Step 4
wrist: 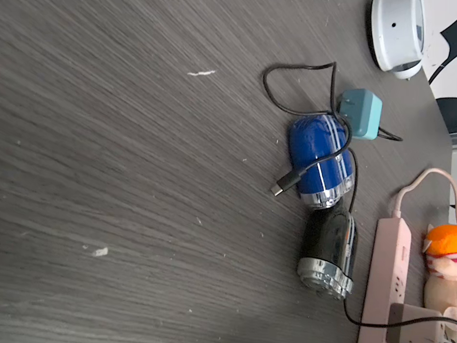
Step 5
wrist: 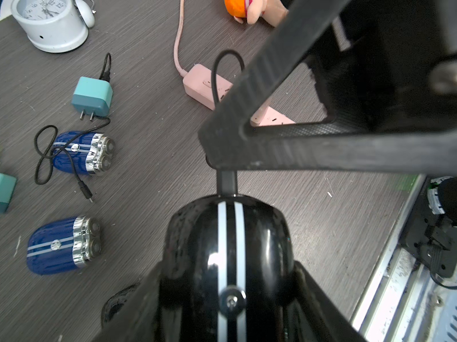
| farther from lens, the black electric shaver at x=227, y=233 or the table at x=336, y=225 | The table. |
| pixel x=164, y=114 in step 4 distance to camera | 0.184 m. |
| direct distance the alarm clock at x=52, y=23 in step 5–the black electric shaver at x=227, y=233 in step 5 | 0.414 m. |
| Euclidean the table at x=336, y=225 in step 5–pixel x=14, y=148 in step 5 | 0.476 m. |
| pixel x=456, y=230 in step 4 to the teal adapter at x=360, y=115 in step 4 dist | 0.322 m. |
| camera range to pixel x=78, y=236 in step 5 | 0.218 m. |
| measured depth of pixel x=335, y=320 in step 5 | 0.064 m. |
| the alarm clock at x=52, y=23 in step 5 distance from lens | 0.280 m. |
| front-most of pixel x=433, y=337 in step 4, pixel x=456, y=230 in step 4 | Pixel x=433, y=337 in step 4. |
